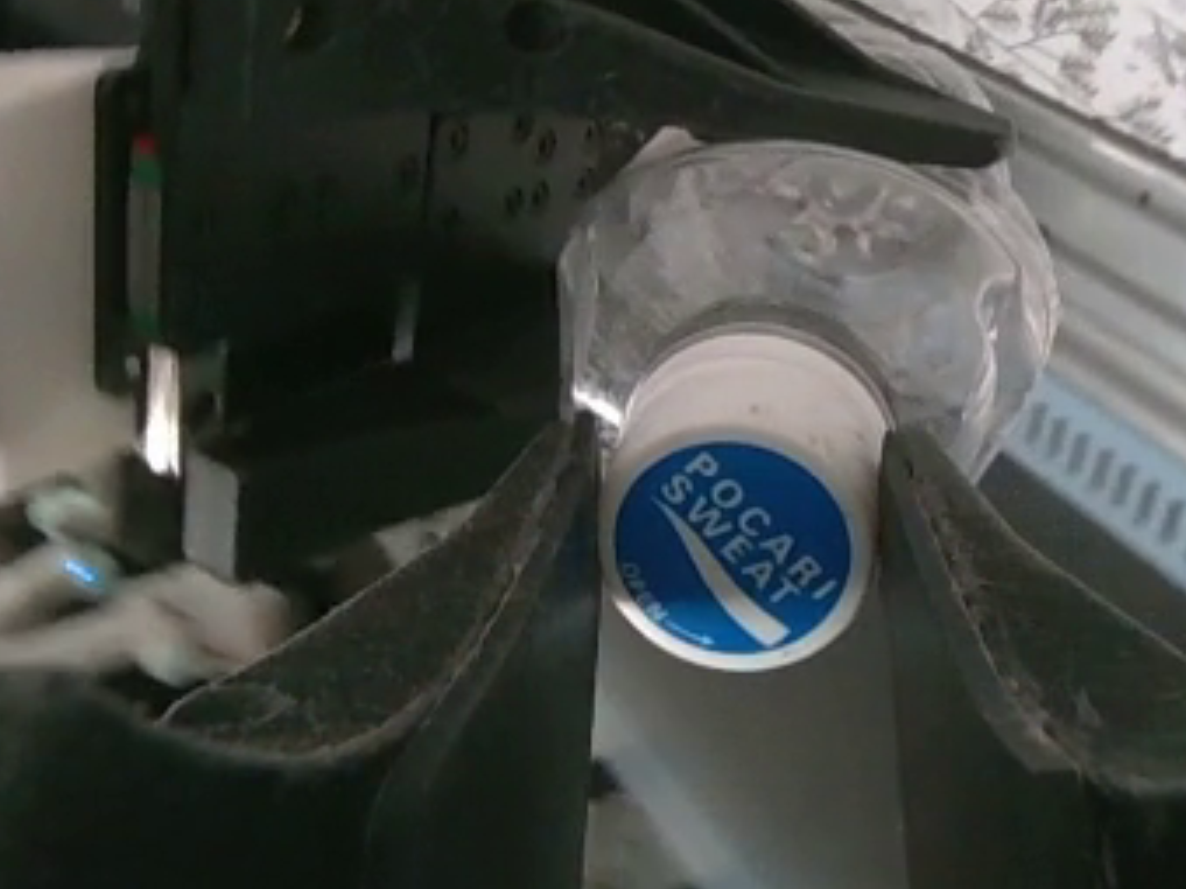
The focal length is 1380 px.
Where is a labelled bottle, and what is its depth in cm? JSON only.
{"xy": [736, 558], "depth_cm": 10.3}
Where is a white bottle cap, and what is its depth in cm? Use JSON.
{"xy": [743, 470], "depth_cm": 12.6}
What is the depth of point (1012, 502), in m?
0.528
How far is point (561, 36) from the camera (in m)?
0.194
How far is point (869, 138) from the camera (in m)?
0.212
